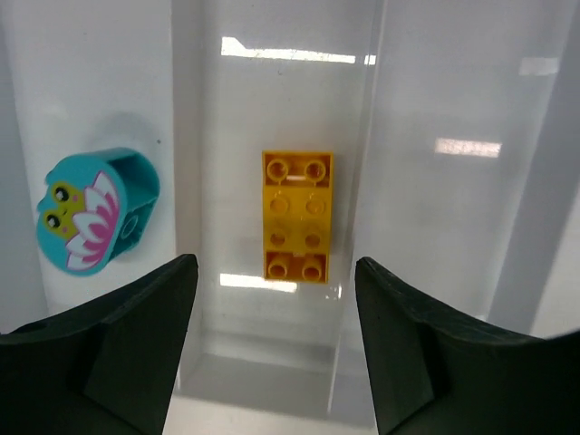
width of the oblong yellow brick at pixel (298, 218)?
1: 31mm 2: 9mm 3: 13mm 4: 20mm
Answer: 1: 31mm
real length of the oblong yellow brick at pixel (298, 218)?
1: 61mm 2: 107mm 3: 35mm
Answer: 1: 61mm
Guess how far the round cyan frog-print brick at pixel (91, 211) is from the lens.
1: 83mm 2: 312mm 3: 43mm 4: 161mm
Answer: 4: 161mm
